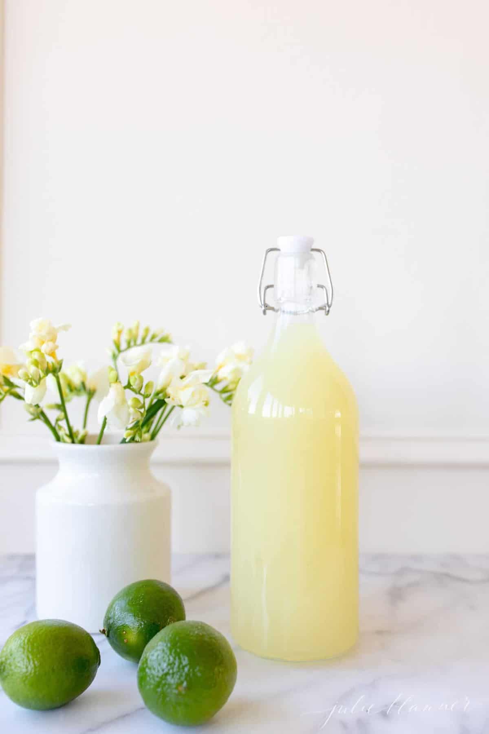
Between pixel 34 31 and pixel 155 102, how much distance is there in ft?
0.74

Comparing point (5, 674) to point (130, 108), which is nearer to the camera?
point (5, 674)

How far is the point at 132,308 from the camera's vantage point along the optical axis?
3.54ft

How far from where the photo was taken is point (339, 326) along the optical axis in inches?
42.3

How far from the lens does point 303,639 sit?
0.69 m

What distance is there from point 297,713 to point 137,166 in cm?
83

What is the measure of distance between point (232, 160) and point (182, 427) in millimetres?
441

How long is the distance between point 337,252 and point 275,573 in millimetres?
562

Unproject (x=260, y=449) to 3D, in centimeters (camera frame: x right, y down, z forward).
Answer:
(2, 9, 70)

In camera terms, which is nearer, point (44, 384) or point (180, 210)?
point (44, 384)

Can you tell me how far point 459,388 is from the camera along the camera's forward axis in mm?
1075

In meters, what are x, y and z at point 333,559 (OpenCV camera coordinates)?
(0.09, 0.21, 0.71)

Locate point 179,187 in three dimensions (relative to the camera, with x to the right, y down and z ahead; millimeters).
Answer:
(-105, -292, 1078)

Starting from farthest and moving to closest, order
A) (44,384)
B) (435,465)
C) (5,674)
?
(435,465) → (44,384) → (5,674)

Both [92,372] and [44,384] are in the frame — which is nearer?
[44,384]

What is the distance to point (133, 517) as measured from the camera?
2.54 feet

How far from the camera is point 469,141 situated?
1.07m

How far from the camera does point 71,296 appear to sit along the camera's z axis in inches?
42.5

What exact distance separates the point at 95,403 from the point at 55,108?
48 cm

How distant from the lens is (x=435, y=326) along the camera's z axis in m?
1.08

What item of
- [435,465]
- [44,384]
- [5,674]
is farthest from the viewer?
[435,465]

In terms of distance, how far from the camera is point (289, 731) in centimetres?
56

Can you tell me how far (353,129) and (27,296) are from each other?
60 centimetres
